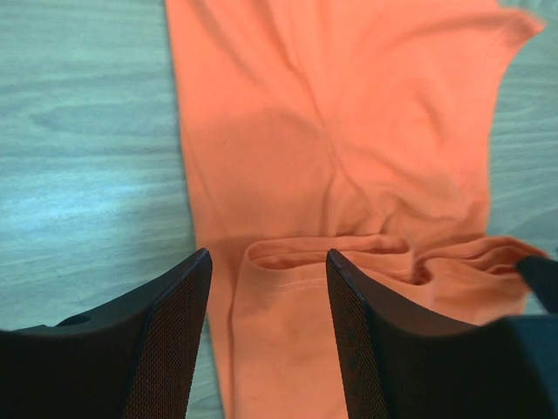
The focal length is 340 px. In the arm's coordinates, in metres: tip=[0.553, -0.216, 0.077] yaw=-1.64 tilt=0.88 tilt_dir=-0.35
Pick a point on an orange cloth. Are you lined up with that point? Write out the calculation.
Orange cloth: pixel (336, 117)
Spot straight below the gripper: (248, 246)
Error right in the picture ≈ 0.052 m
Error up in the picture ≈ 0.072 m
Picture right, in the arm's axes = (cos(yaw), sin(yaw)) = (cos(-1.64), sin(-1.64)) = (-0.069, -0.998)
Picture up, in the arm's axes = (-sin(yaw), cos(yaw)) = (0.998, -0.069)
Move = error right × picture right + error up × picture up = 0.052 × (-0.069, -0.998) + 0.072 × (0.998, -0.069) = (0.068, -0.057) m
New position = tip + move = (0.553, -0.216) + (0.068, -0.057) = (0.621, -0.273) m
Length of the move = √(0.068² + (-0.057)²) = 0.089 m
Lined up (within 0.02 m)? 0.089 ≥ 0.02, so no
